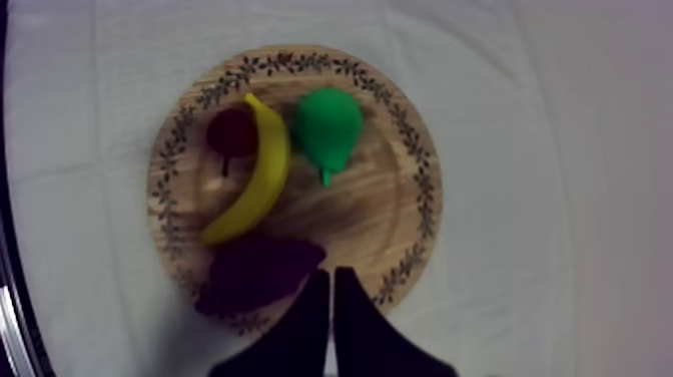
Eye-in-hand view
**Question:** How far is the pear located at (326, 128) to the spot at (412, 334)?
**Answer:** 24.7 cm.

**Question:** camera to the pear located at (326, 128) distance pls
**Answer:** 35.5 cm.

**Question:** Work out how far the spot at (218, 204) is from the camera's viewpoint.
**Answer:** 36.5 cm.

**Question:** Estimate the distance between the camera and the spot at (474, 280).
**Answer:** 44.4 cm.

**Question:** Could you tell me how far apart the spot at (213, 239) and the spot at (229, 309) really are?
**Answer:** 6.8 cm.

